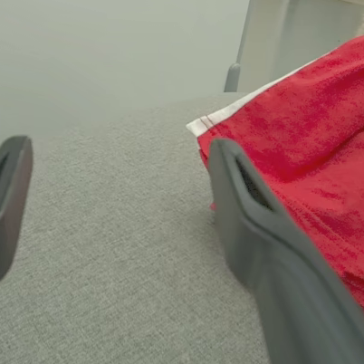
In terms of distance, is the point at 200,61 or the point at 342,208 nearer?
the point at 342,208

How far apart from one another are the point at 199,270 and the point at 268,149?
8.9cm

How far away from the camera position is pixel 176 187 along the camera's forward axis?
373 millimetres

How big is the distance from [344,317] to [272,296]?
0.037ft

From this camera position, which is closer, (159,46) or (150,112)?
(150,112)

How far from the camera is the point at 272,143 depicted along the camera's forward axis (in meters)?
0.297

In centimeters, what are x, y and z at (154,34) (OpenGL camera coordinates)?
(-5.5, 31.0, -90.2)

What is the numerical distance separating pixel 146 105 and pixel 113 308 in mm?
782

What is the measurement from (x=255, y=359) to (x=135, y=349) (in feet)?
0.205

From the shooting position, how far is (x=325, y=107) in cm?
28.9

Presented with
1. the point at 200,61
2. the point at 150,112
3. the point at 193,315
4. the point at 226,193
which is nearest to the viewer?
the point at 226,193

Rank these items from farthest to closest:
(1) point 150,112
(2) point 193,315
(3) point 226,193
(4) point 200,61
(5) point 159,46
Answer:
(4) point 200,61, (5) point 159,46, (1) point 150,112, (2) point 193,315, (3) point 226,193

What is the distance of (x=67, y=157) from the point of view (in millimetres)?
393

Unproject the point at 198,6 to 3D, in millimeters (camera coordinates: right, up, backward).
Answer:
(39, 387, -958)

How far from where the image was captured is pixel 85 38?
0.777 metres

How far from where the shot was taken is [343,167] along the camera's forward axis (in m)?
0.284

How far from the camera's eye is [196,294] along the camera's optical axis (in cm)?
27.8

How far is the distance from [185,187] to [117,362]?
0.176 metres

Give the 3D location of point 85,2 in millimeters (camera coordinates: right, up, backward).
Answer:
(-167, 318, -739)

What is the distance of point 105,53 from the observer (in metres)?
0.832

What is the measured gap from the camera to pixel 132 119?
497mm

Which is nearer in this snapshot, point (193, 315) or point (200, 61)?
point (193, 315)

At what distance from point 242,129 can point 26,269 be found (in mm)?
165
